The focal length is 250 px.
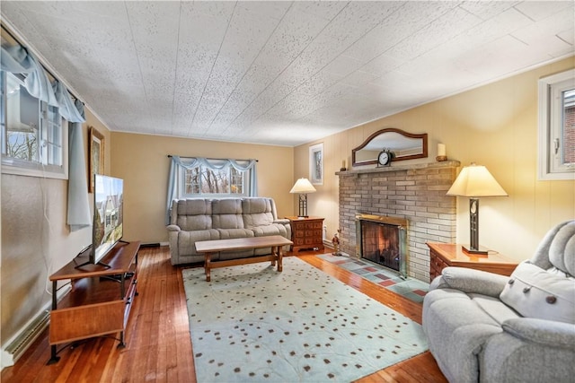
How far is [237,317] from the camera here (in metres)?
2.31

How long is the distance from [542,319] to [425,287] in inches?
73.4

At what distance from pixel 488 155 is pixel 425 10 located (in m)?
1.81

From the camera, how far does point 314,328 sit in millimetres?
2131

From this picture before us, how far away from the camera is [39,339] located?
1.98 metres

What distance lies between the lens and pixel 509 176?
2.45 metres

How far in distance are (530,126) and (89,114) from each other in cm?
518

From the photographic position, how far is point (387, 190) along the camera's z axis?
12.3ft

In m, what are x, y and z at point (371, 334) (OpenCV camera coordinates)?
(0.69, 1.18, 2.06)

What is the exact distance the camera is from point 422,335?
204 cm

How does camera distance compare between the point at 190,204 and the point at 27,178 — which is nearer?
the point at 27,178

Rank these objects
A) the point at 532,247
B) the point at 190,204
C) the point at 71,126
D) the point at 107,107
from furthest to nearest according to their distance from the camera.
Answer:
the point at 190,204
the point at 107,107
the point at 71,126
the point at 532,247

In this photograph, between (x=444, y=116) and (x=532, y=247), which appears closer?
(x=532, y=247)

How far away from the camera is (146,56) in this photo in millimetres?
2105

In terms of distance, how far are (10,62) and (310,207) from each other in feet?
16.6

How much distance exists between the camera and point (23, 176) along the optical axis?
1.90 m

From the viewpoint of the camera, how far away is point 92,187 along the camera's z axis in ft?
11.4

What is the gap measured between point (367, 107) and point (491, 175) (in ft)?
5.47

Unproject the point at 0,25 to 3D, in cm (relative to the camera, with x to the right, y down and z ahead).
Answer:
(-186, -107, 162)

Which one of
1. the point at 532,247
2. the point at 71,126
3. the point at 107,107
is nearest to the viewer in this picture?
the point at 532,247

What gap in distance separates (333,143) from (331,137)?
0.56 feet

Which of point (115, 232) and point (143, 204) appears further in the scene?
point (143, 204)

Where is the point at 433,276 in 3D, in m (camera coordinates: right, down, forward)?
(1.56, 0.91, 2.69)
